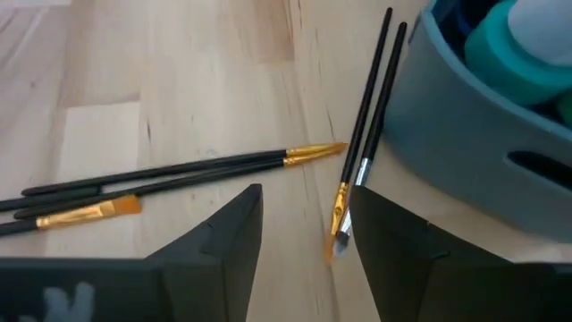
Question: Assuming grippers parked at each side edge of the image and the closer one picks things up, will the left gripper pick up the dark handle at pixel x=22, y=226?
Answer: yes

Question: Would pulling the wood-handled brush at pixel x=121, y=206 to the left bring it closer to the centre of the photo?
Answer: no

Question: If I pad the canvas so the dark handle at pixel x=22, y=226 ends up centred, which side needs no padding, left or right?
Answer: right

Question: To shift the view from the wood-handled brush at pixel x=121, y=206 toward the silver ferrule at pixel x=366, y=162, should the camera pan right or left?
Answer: right

